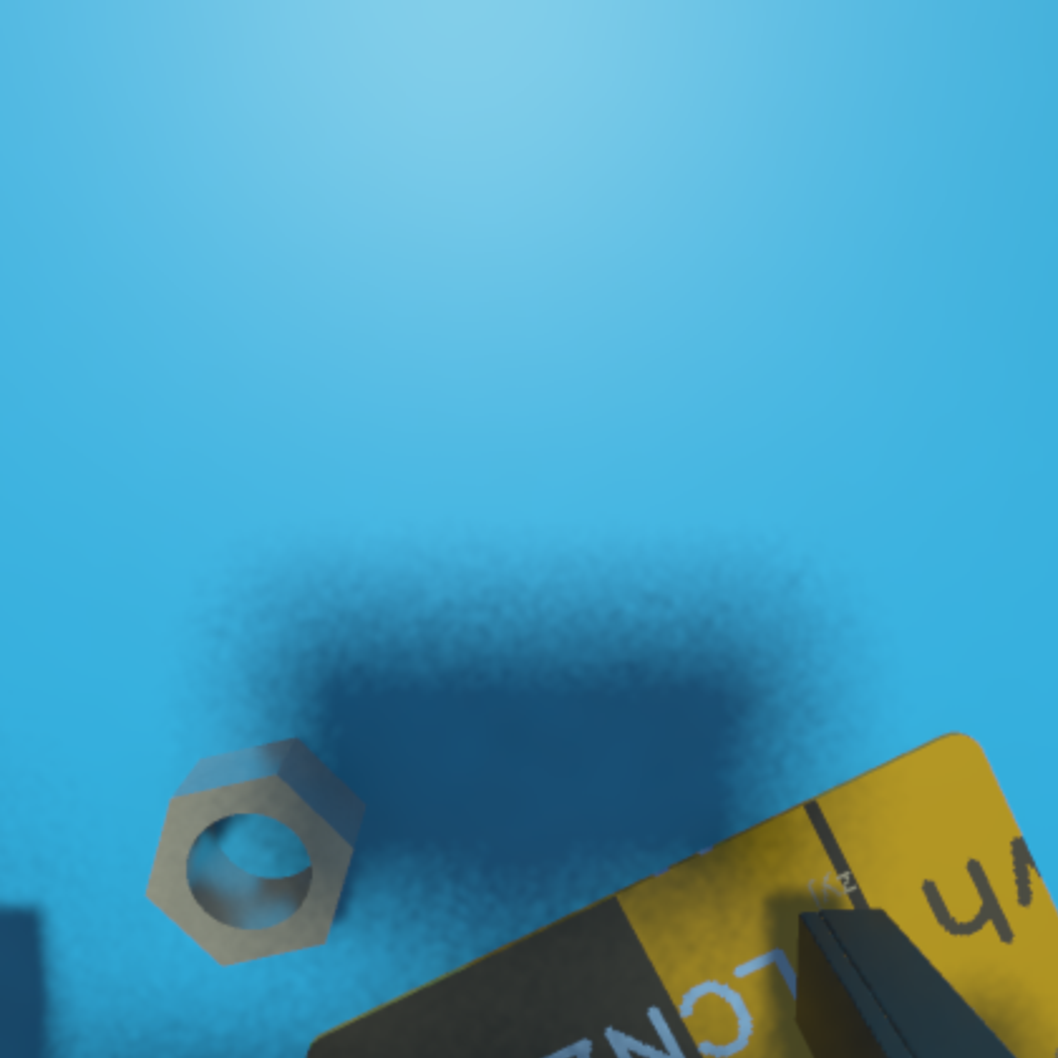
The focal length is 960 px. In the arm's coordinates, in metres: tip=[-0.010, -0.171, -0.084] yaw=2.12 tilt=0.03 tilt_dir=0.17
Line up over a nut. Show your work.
Nut: at (243, 898)
Where the gripper would land: (402, 899)
Offset right in the picture ≈ -0.017 m
Offset up in the picture ≈ 0.003 m
Picture right, in the arm's axes = (cos(yaw), sin(yaw)) = (cos(2.12), sin(2.12)) = (-0.522, 0.853)
Picture up, in the arm's axes = (-sin(yaw), cos(yaw)) = (-0.853, -0.522)
Move = offset right · picture right + offset up · picture up = -0.017 · (-0.522, 0.853) + 0.003 · (-0.853, -0.522) = (0.006, -0.016) m
New position = tip + move = (-0.010, -0.171) + (0.006, -0.016) = (-0.004, -0.187) m
Length of the move = √(0.006² + (-0.016)²) = 0.017 m
Lined up before moving (within 0.02 m)? 0.017 < 0.02, so yes
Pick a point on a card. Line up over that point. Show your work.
Card: at (716, 976)
Where the gripper would land: (402, 899)
Offset right in the picture ≈ 0.036 m
Offset up in the picture ≈ -0.009 m
Picture right, in the arm's axes = (cos(yaw), sin(yaw)) = (cos(2.12), sin(2.12)) = (-0.522, 0.853)
Picture up, in the arm's axes = (-sin(yaw), cos(yaw)) = (-0.853, -0.522)
Move = offset right · picture right + offset up · picture up = 0.036 · (-0.522, 0.853) + (-0.009) · (-0.853, -0.522) = (-0.011, 0.035) m
New position = tip + move = (-0.010, -0.171) + (-0.011, 0.035) = (-0.021, -0.136) m
Length of the move = √((-0.011)² + 0.035²) = 0.037 m
Lined up before moving (within 0.02 m)? 0.037 ≥ 0.02, so no
